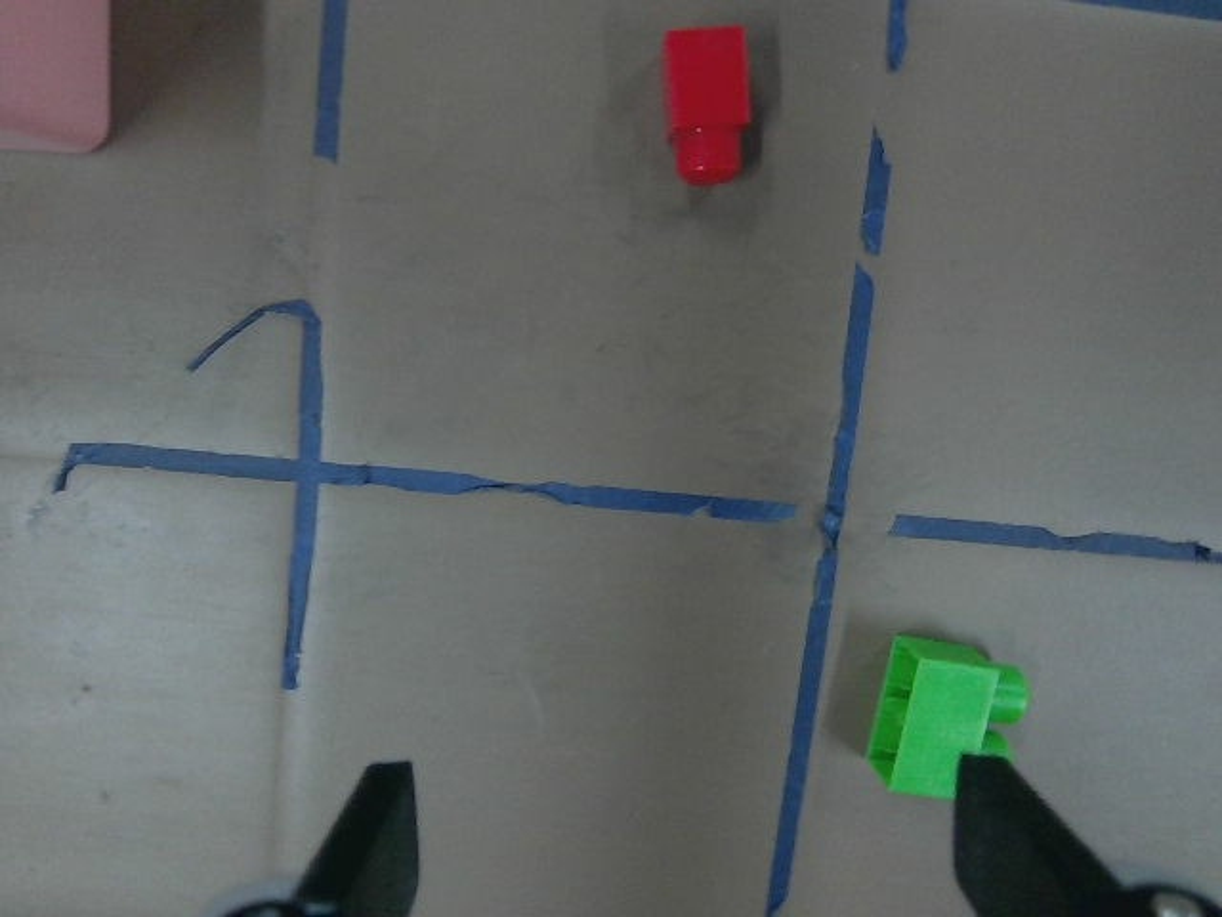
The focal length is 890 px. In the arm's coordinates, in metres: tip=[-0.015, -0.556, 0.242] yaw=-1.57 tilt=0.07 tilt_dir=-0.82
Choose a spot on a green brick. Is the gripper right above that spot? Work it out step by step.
Green brick: pixel (938, 719)
Going straight down, the gripper lands at: (617, 549)
Gap right in the picture ~ 0.138 m
Gap up in the picture ~ -0.075 m
Picture right, in the arm's axes = (cos(yaw), sin(yaw)) = (cos(-1.57), sin(-1.57)) = (0.001, -1.000)
Picture up, in the arm's axes = (-sin(yaw), cos(yaw)) = (1.000, 0.001)
Move = gap right * picture right + gap up * picture up = 0.138 * (0.001, -1.000) + (-0.075) * (1.000, 0.001) = (-0.075, -0.138) m
Target = tip + move = (-0.015, -0.556) + (-0.075, -0.138) = (-0.090, -0.694) m
Length of the move = sqrt((-0.075)**2 + (-0.138)**2) = 0.157 m
Lined up (within 0.02 m)? 0.157 >= 0.02, so no
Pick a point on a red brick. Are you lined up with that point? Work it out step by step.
Red brick: pixel (707, 96)
Going straight down, the gripper lands at: (617, 549)
Gap right in the picture ~ 0.038 m
Gap up in the picture ~ 0.186 m
Picture right, in the arm's axes = (cos(yaw), sin(yaw)) = (cos(-1.57), sin(-1.57)) = (0.001, -1.000)
Picture up, in the arm's axes = (-sin(yaw), cos(yaw)) = (1.000, 0.001)
Move = gap right * picture right + gap up * picture up = 0.038 * (0.001, -1.000) + 0.186 * (1.000, 0.001) = (0.186, -0.038) m
Target = tip + move = (-0.015, -0.556) + (0.186, -0.038) = (0.171, -0.594) m
Length of the move = sqrt(0.186**2 + (-0.038)**2) = 0.190 m
Lined up (within 0.02 m)? 0.190 >= 0.02, so no
